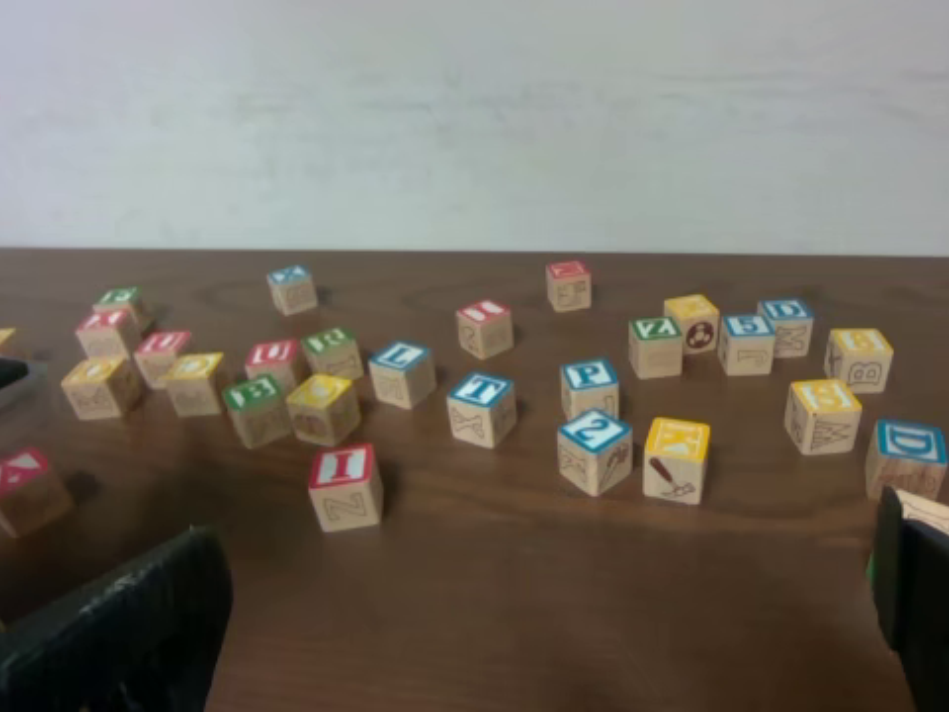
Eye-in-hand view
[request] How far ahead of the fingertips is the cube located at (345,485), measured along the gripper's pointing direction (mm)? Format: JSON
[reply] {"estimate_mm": 188}
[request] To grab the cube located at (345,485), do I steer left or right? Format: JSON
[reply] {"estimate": "left"}
